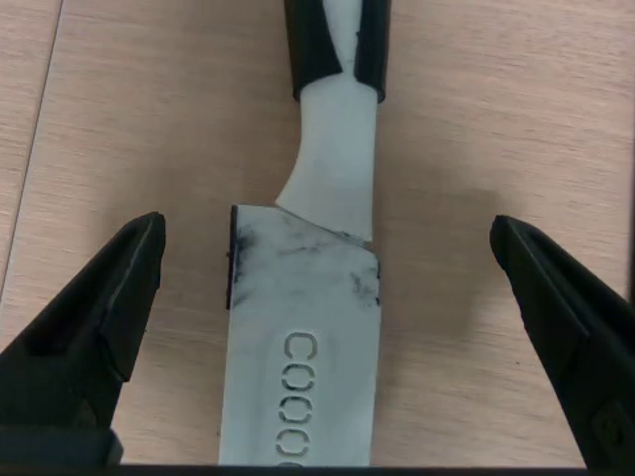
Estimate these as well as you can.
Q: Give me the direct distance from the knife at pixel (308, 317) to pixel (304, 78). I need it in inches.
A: 2.9 in
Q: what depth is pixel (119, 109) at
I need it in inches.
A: 5.8 in
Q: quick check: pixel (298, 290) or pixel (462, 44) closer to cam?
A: pixel (298, 290)
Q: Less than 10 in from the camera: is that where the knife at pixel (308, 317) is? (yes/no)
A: yes
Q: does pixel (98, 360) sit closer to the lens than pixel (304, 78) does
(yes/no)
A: yes
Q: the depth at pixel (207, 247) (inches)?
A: 5.7 in
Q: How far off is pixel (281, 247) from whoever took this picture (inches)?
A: 4.9 in
